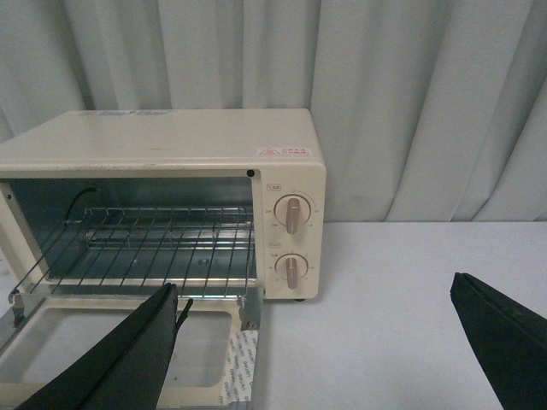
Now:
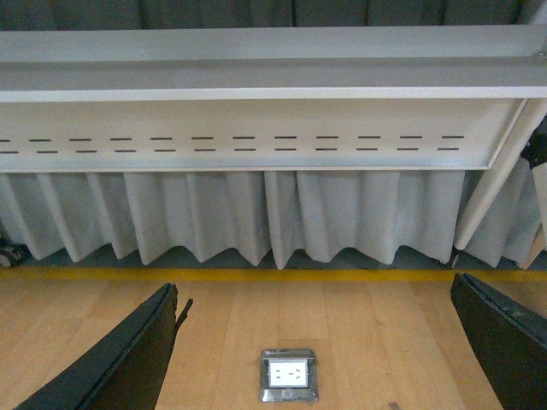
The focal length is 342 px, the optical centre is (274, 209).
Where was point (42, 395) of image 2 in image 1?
on the gripper
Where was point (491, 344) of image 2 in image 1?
on the gripper
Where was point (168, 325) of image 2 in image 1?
on the gripper
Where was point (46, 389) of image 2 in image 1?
on the gripper
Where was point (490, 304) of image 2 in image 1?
on the gripper
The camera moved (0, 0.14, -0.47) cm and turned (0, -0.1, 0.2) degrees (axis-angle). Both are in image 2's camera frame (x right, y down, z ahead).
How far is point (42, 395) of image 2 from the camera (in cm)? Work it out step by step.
Match in image 1: it moves with the camera, so can't triangulate
Depth by eye ≈ 6.2 cm
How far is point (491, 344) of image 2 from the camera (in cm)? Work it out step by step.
Match in image 1: it moves with the camera, so can't triangulate
Depth by eye ≈ 8.4 cm
